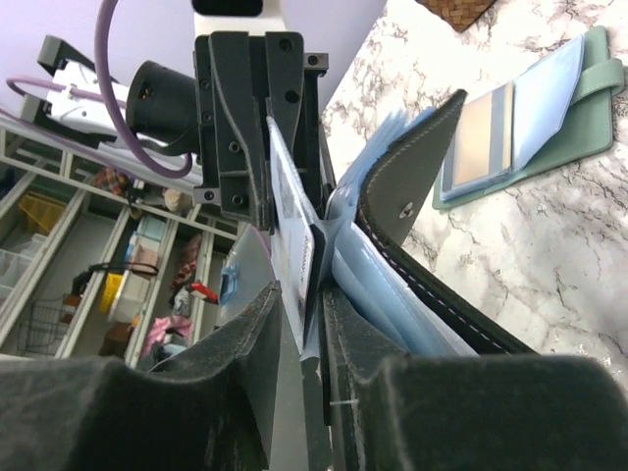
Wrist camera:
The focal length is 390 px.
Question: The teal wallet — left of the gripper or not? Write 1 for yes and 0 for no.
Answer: 0

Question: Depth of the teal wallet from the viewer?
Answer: 0.26 m

